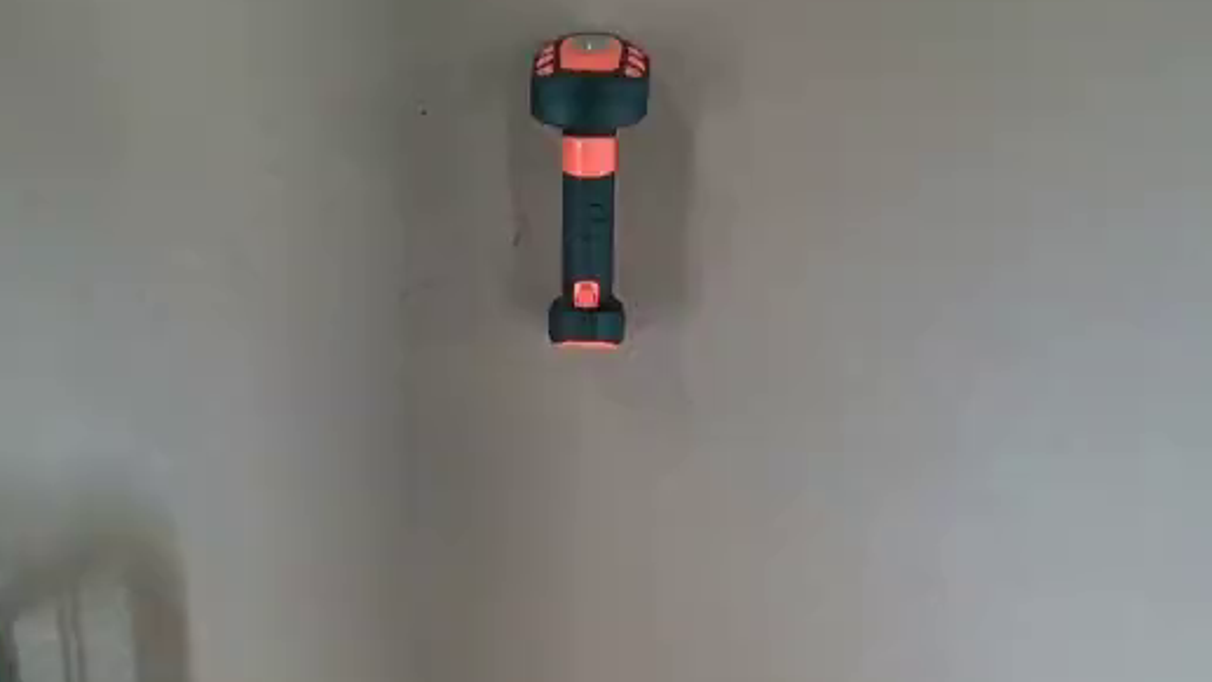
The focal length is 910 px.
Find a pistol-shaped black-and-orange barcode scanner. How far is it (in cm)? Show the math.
Location: (589, 78)
Edge pixels: (589, 33), (589, 345)
Apparent size = 345 - 33 = 312 px
Physical size ~ 18.4 cm
Depth = focal length * physical size / apparent size = 910 * 18.4 / 312 = 53.7 cm
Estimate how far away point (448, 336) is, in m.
0.621
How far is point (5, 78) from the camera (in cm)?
58.1
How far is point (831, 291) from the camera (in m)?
0.616
